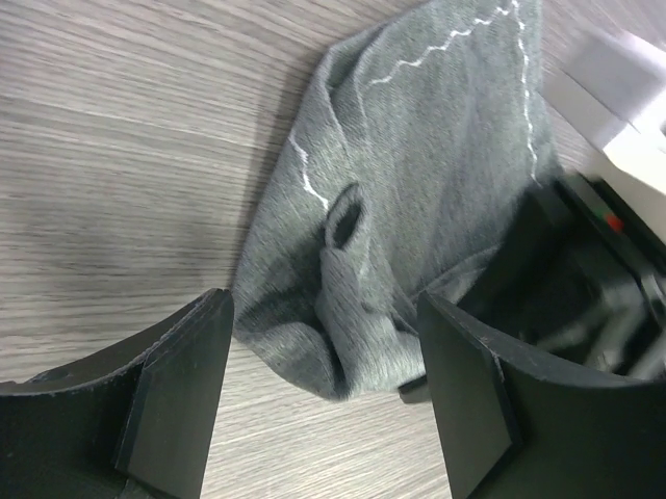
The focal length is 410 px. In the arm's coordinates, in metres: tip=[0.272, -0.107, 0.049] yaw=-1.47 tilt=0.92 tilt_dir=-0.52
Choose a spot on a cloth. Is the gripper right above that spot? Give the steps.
Cloth: at (417, 145)
Where the gripper would land: (277, 283)
Gap right in the image ≈ 0.085 m
Gap up in the image ≈ 0.062 m
Image right, in the arm's axes = (cos(yaw), sin(yaw)) = (cos(-1.47), sin(-1.47)) = (0.101, -0.995)
Image up, in the arm's axes = (-sin(yaw), cos(yaw)) = (0.995, 0.101)
Move = gap right × image right + gap up × image up = 0.085 × (0.101, -0.995) + 0.062 × (0.995, 0.101) = (0.070, -0.078) m
Goal = tip + move = (0.272, -0.107) + (0.070, -0.078) = (0.342, -0.185) m
Distance to move = √(0.070² + (-0.078)²) = 0.105 m
Lined up (within 0.02 m)? 0.105 ≥ 0.02, so no
